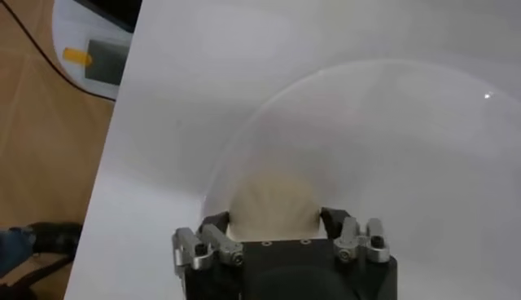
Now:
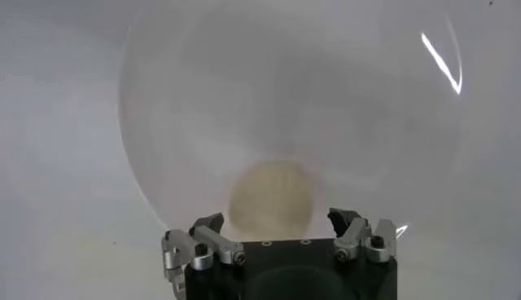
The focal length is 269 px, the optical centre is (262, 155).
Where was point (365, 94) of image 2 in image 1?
[452, 223]
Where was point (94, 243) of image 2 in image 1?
out of view
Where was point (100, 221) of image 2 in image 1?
out of view
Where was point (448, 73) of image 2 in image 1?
out of view
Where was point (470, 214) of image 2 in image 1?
out of view
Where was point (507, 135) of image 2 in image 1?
out of view
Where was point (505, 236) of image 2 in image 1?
out of view
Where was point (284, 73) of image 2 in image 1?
[357, 205]
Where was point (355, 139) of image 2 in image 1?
[445, 274]
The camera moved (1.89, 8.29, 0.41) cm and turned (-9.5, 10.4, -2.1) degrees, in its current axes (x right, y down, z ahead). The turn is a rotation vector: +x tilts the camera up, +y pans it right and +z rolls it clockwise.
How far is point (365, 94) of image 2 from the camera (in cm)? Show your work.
In image 1: (452, 223)
Lens distortion: small
Without the rotation = (452, 223) rotated by (9.5, -10.4, 2.1) degrees = (381, 178)
Shift in y = 178 - 94 = 84 px
Pixels from centre = 178 - 155 = 23 px
Depth = (focal length × move down - pixels from centre × move ahead) / shift = (269 × 8.29 - 23 × 0.41) / 84 = (2230.01 - 9.43) / 84 = 2220.58 / 84 = 26.4 cm
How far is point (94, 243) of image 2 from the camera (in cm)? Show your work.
In image 1: out of view, so can't triangulate
Estimated depth ≈ 25.2 cm
